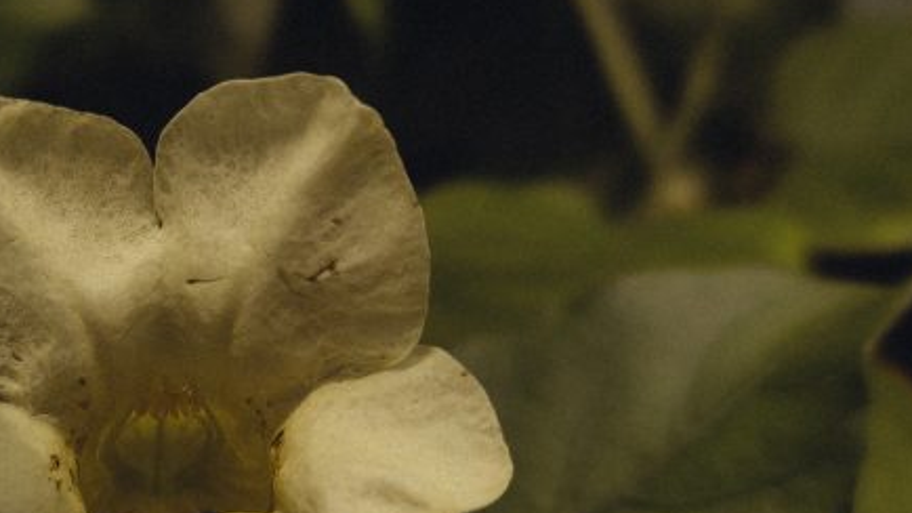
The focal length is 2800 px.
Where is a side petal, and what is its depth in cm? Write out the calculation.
Location: (288, 232)
Edges: (238, 78), (337, 375)
Size in the image = sqrt((337 - 238)^2 + (375 - 78)^2) = 313 px
Real size ≈ 1.6 cm
Distance from the camera = focal length * real size / size in the image = 2800 * 1.6 / 313 = 14.3 cm
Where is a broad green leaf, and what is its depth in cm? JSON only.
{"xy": [644, 511], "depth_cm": 16.1}
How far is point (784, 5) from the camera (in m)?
0.228
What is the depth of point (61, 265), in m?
0.148
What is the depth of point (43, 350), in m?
0.149
